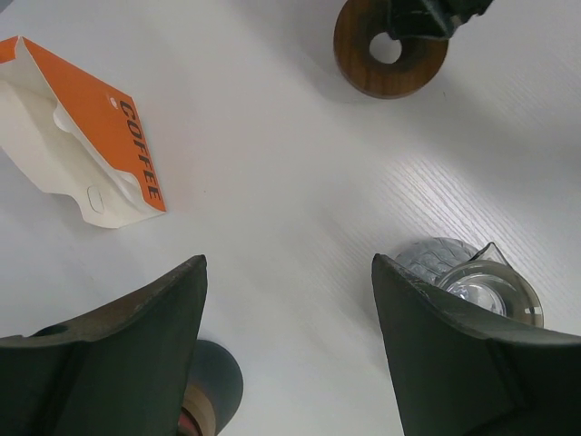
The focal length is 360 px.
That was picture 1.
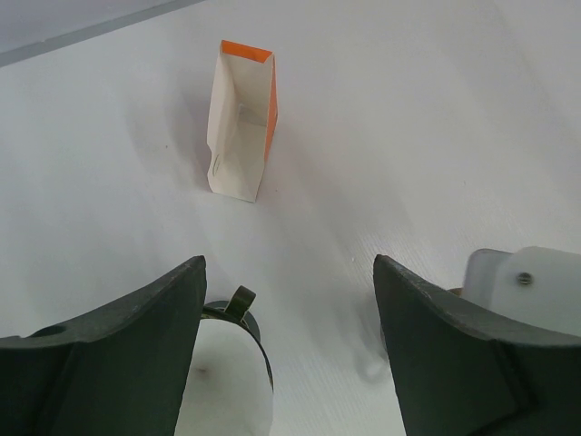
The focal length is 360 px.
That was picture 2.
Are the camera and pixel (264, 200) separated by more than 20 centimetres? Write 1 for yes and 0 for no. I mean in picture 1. 1
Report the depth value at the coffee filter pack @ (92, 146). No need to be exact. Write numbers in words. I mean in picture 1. Twenty-seven centimetres
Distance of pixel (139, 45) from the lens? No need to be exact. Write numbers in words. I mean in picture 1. Thirty-six centimetres
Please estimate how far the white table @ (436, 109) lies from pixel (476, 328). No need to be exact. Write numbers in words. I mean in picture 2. Forty-nine centimetres
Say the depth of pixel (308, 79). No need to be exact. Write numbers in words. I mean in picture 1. Thirty-five centimetres
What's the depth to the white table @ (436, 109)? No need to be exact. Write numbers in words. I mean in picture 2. Fifty centimetres
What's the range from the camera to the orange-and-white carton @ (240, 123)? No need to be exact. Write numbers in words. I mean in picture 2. Forty-six centimetres
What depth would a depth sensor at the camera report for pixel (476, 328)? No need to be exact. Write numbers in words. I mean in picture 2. Seven centimetres
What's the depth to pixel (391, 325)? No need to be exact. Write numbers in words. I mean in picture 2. Twelve centimetres
